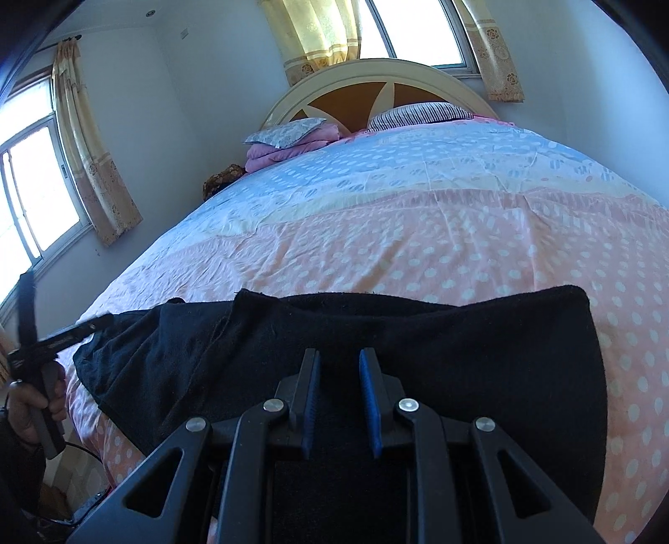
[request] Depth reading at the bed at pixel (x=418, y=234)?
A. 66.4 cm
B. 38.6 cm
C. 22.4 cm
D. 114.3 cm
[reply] C
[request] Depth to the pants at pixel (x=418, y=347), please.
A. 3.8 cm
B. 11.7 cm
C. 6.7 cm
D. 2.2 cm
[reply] B
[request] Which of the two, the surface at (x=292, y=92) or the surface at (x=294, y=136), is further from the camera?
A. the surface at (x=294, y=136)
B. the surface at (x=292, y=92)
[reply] B
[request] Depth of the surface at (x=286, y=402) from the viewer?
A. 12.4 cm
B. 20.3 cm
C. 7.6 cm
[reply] C
